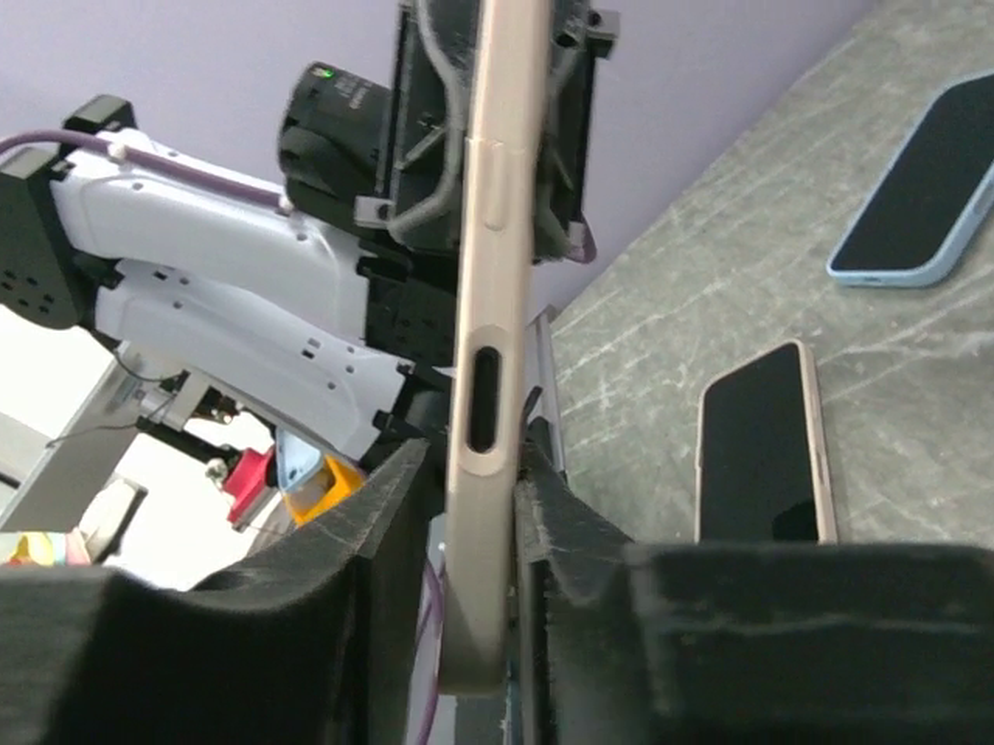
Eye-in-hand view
Lateral shift needed to align the end effector with the blue-cased phone seen at (x=951, y=168)?
A. left by 0.257 metres
B. right by 0.257 metres
B
Where's the pale-rimmed phone seen at (x=760, y=443) relative to the claw, left or right?
A. right
B. left
A
How much more forward travel do the fingers need to be level with the blue-cased phone seen at (x=951, y=168)?
A. 0.124 metres
B. 0.246 metres
C. 0.487 metres
B
